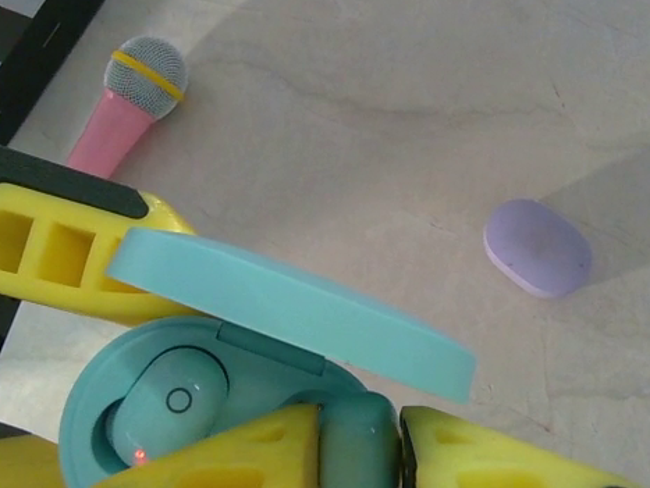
<question>camera distance: the spot at (416, 159) less than the spot at (301, 452)?</question>
<answer>No.</answer>
<question>How far are the spot at (448, 427) and the spot at (301, 452) from each other? No need to be exact.</question>
<answer>Estimated: 22mm.</answer>
<question>Let me know whether the spot at (448, 427) is farther from the camera than 200mm.</question>
<answer>No.</answer>
<question>What's the range from the camera to the spot at (647, 377)? No need to be exact.</question>
<answer>About 277mm from the camera.</answer>
<question>Checking: how far is the spot at (132, 256) from my camera right now? No need to be exact.</question>
<answer>The camera is 73mm from the spot at (132, 256).</answer>
<question>In this image, is the spot at (187, 351) over 200mm away from the camera?</question>
<answer>No.</answer>
<question>dist the spot at (132, 256) to the spot at (416, 159)? No need to be exact.</question>
<answer>Estimated: 286mm.</answer>
